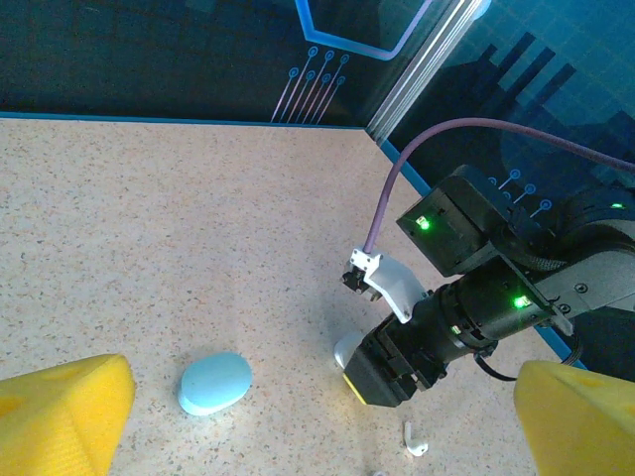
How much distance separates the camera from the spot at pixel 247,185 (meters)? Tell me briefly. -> The spot at pixel 247,185 has a depth from the camera of 0.515 m.
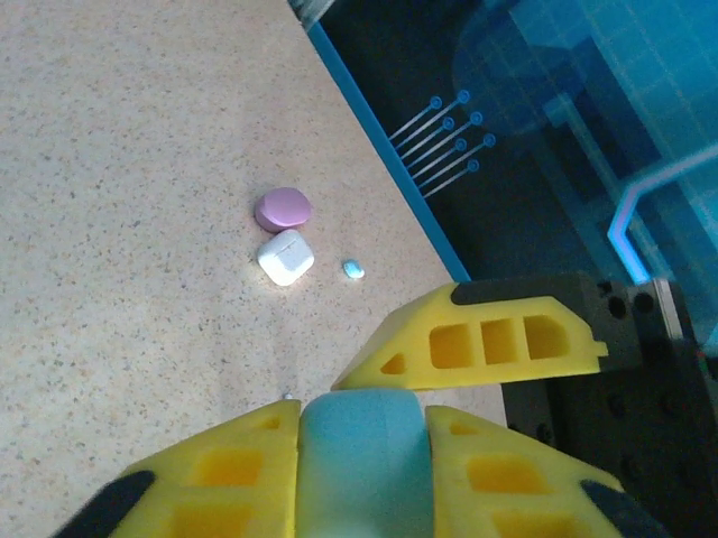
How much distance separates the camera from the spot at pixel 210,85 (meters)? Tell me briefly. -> The spot at pixel 210,85 has a depth from the camera of 0.465 m.
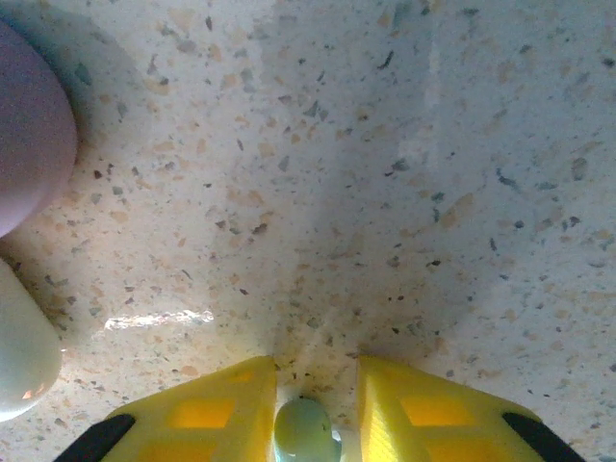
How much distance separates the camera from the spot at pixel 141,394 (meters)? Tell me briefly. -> The spot at pixel 141,394 has a depth from the camera of 0.100 m.
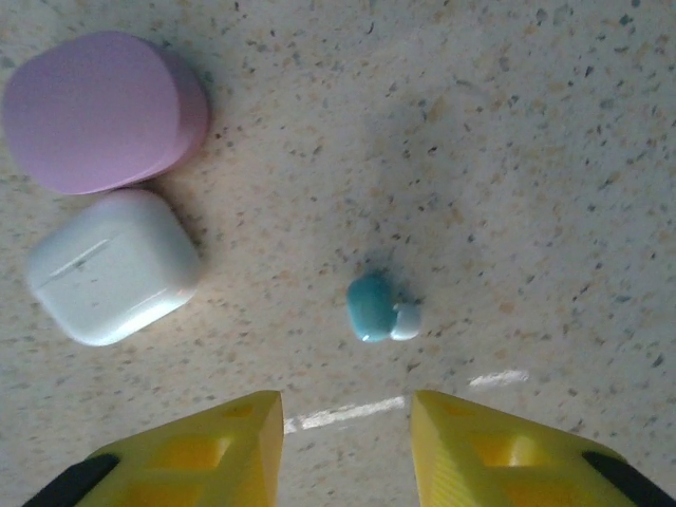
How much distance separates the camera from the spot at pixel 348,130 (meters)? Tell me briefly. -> The spot at pixel 348,130 has a depth from the camera of 0.131 m.
